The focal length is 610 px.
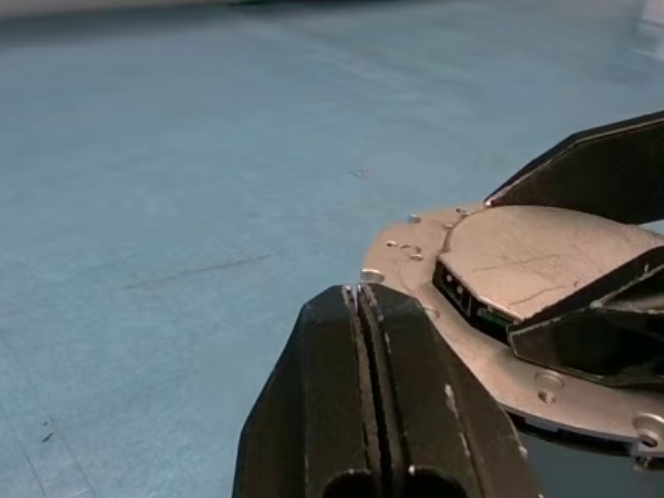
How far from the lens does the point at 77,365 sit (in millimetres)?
164

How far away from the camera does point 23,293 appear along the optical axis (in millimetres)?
187

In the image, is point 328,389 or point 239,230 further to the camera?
point 239,230

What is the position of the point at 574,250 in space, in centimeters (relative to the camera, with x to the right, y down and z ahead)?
(5.5, 0.0, 13.9)

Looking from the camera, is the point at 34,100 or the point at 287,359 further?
the point at 34,100

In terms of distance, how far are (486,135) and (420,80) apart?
9.3 cm

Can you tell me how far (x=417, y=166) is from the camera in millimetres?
294

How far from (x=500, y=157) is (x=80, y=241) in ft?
0.685

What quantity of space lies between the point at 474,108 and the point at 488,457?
13.16 inches

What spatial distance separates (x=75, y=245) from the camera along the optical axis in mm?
211

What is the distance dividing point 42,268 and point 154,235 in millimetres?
41

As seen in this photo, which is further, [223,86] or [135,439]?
[223,86]

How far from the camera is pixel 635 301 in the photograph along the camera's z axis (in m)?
0.106

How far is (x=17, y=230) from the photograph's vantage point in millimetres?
215

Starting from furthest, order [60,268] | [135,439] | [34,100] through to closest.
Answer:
[34,100] → [60,268] → [135,439]

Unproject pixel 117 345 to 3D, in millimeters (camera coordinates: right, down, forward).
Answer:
(-62, 28, 172)

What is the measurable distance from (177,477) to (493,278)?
0.084 m

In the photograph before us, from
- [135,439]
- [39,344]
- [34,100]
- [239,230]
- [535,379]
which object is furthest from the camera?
[34,100]

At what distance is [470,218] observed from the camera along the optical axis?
14.3cm

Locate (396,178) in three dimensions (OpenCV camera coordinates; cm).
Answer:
(3.0, -3.3, 28.0)

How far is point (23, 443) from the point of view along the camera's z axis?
14.1cm

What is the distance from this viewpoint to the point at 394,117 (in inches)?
13.70
